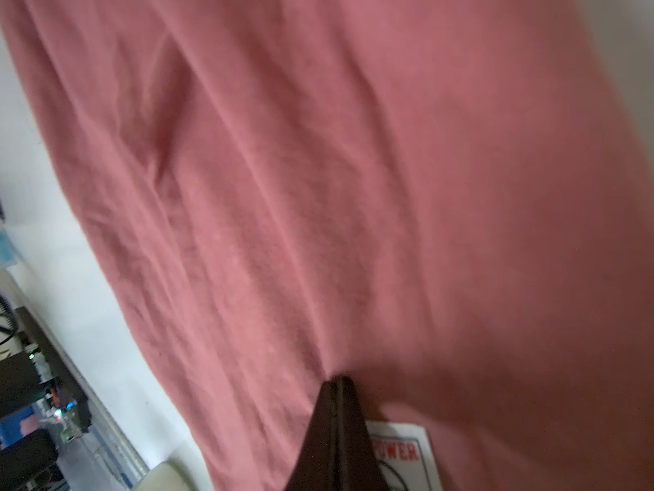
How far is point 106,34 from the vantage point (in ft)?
0.317

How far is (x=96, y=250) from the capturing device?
0.532ft

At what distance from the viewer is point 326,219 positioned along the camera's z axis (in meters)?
0.073

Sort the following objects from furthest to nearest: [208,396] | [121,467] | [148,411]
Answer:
1. [121,467]
2. [148,411]
3. [208,396]

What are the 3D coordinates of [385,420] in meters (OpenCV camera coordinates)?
(0.018, 0.049, 0.083)

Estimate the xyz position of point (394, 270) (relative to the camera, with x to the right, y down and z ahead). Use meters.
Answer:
(0.018, 0.006, 0.072)

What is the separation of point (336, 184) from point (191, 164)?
5.7cm

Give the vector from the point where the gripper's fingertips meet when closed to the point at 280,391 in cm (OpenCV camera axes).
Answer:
(-2.0, 0.4, 1.2)

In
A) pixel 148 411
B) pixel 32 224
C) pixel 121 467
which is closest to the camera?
pixel 148 411

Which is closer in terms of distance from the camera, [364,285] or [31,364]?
[364,285]

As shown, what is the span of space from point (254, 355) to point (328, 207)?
0.070 meters

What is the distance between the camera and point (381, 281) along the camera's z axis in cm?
7.4

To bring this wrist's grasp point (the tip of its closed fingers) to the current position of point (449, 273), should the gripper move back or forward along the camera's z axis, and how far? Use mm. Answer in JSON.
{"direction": "back", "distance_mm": 30}

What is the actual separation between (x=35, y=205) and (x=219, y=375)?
26.1cm

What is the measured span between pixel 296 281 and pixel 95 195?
134 millimetres

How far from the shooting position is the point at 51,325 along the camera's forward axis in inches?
14.26

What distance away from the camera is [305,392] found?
100 mm

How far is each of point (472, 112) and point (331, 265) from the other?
0.157ft

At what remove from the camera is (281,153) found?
0.233 ft

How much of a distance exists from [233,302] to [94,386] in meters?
0.329

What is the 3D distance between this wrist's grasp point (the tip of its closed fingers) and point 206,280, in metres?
0.064

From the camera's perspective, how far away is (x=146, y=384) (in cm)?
21.5

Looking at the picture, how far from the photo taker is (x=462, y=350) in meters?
0.068

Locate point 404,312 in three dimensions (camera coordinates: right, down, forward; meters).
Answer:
(0.021, 0.017, 0.074)

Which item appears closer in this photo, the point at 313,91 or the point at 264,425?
the point at 313,91

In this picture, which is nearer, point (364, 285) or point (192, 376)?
point (364, 285)

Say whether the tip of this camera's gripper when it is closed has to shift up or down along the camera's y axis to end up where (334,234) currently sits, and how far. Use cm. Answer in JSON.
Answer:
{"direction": "up", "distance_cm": 5.1}
